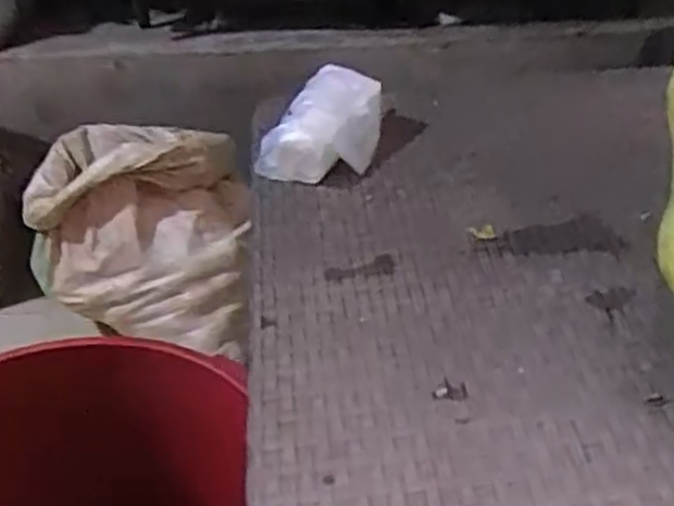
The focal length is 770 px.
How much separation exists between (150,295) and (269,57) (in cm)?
55.5

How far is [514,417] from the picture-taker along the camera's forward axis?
1.541 ft

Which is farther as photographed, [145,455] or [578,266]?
[145,455]

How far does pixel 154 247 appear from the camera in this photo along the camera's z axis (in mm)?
1346

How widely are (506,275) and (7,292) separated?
1.162 m

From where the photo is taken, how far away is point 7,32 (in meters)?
1.479

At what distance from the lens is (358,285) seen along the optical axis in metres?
0.577

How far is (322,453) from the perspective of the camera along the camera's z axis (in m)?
0.459

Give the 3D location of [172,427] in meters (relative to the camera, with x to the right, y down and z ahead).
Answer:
(-0.158, 0.167, 0.750)

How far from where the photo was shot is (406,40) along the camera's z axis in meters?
1.593

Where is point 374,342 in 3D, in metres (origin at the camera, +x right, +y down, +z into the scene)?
(0.026, 0.061, 0.528)

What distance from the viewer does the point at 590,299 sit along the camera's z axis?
54.6 centimetres

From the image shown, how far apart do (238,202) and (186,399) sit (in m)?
0.717

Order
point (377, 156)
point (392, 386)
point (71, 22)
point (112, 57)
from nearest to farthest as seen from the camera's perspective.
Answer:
1. point (392, 386)
2. point (377, 156)
3. point (112, 57)
4. point (71, 22)

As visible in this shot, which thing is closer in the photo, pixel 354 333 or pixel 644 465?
pixel 644 465

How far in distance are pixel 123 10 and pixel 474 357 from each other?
1469 millimetres

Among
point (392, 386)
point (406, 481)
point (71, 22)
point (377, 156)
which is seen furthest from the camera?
point (71, 22)

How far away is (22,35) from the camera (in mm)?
1554

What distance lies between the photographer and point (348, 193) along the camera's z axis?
2.206 ft

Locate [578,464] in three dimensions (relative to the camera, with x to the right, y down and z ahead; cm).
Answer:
(14.0, 12.2, 44.6)

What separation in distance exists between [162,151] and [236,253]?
0.220 meters

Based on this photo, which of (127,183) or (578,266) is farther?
(127,183)

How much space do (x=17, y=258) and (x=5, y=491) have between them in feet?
2.561
